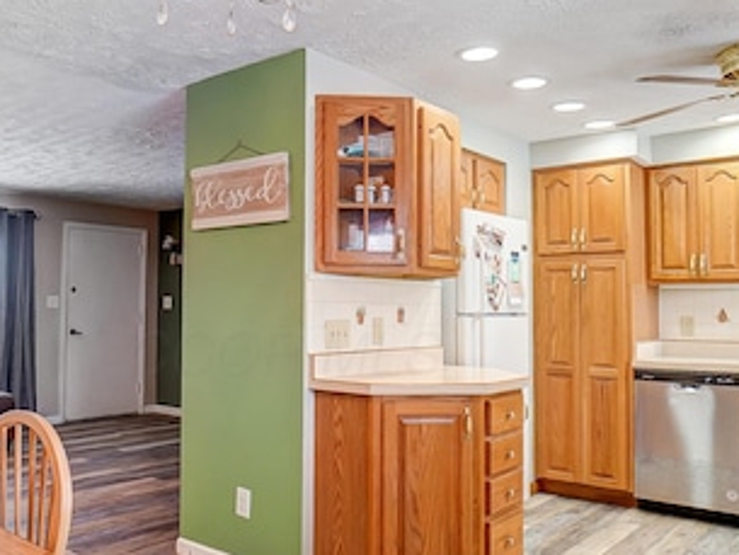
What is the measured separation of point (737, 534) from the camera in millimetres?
3886

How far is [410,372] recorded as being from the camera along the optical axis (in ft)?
11.5

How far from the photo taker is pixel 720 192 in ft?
14.9

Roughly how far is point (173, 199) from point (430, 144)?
456cm

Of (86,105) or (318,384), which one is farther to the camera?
(86,105)

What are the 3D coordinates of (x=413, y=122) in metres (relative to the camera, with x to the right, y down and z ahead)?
(0.16, -0.63, 3.10)

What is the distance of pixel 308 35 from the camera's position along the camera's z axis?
9.47 feet

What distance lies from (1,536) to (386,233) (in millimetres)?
2052

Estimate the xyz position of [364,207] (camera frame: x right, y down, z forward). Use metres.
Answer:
(-0.04, -0.28, 3.06)

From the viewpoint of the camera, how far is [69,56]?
304 centimetres

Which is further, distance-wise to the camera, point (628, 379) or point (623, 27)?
point (628, 379)

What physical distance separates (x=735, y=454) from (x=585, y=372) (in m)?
0.89

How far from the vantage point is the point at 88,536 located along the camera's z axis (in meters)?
3.38

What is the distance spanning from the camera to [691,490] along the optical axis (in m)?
4.12

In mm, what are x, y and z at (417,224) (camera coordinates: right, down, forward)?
(186, -211, 3073)

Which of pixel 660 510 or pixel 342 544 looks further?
pixel 660 510

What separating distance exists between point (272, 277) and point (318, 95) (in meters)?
0.78

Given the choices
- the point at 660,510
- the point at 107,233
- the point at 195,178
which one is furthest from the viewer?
the point at 107,233

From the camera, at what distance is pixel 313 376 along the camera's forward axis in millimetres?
2920

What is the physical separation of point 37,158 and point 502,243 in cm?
336

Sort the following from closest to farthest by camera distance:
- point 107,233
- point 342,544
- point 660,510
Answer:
point 342,544, point 660,510, point 107,233

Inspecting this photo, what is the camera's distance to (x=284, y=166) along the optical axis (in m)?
3.01

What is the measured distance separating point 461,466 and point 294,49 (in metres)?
1.82
